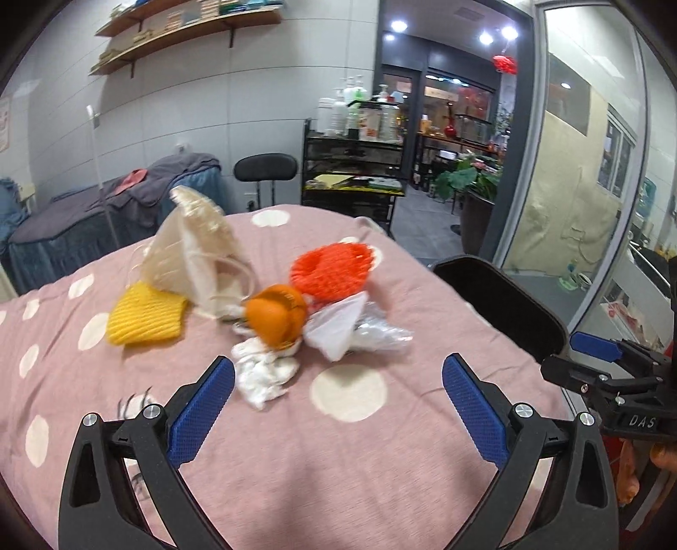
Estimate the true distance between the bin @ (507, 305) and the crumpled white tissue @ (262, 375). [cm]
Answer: Somewhere around 49.7 cm.
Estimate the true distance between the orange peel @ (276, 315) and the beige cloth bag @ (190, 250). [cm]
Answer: Somewhere around 10.6 cm.
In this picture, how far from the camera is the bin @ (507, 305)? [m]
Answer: Estimated at 0.467 m.
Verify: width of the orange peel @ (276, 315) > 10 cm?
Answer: no
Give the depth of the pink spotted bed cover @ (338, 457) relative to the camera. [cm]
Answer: The camera is 15.2 cm from the pink spotted bed cover @ (338, 457).
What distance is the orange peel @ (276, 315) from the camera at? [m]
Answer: The depth is 0.226 m.
